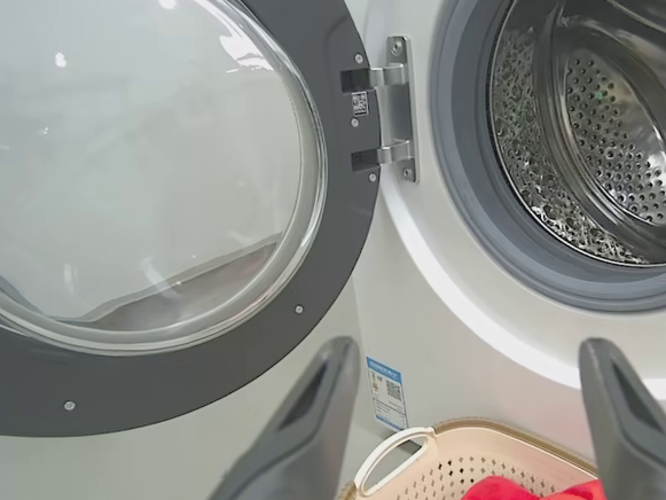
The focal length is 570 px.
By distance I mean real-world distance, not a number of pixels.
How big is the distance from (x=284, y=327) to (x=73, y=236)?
18.2cm

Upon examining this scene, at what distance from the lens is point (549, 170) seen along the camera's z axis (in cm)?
79.8

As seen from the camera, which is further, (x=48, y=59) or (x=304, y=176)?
(x=304, y=176)

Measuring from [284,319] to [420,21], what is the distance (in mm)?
291

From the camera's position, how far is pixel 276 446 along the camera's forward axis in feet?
0.262

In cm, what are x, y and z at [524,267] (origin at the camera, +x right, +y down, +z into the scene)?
(17.7, 1.4, 50.8)

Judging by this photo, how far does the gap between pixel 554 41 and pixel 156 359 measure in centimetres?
67.8

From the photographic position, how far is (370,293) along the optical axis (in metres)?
0.671

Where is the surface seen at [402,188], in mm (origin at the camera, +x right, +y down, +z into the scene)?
(73, -63, 598)

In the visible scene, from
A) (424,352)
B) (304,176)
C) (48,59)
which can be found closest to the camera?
(48,59)

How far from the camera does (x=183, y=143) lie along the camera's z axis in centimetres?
46.4

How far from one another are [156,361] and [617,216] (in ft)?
2.038

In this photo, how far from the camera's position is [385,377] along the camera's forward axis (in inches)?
27.65

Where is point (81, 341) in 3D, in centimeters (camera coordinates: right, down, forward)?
(-18.0, 6.8, 44.3)

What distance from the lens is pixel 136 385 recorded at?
473mm

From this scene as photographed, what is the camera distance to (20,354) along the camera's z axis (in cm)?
42.9

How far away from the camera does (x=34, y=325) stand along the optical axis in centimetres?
42.8

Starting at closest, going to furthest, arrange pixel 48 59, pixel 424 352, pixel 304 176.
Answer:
1. pixel 48 59
2. pixel 304 176
3. pixel 424 352

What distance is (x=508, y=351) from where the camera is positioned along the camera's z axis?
0.533 metres

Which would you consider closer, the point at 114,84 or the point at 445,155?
the point at 114,84

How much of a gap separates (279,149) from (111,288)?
16.9 centimetres

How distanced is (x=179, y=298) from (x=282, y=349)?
0.112 m

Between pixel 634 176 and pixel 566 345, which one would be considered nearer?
pixel 566 345
